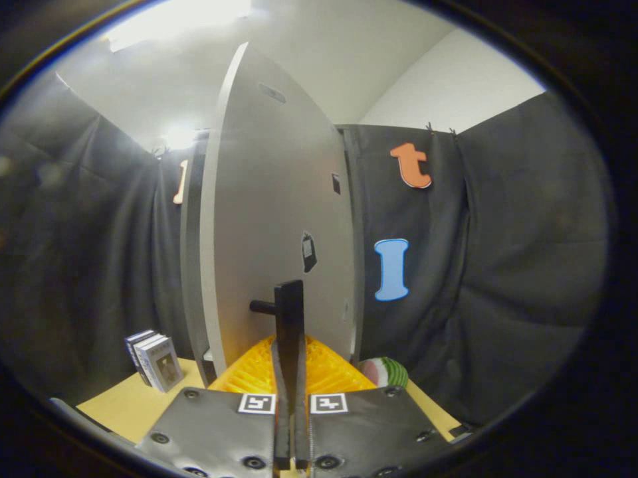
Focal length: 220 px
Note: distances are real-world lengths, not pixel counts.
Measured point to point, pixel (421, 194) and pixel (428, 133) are 17.2 inches apart.
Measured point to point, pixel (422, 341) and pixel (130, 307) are 50.8 inches apart.
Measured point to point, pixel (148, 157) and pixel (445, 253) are 58.8 inches apart.
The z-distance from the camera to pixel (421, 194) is 35.4 inches.
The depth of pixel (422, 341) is 32.0 inches.
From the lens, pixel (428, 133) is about 36.5 inches away.
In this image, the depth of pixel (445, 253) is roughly 32.5 inches.
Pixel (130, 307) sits 23.6 inches from the camera.
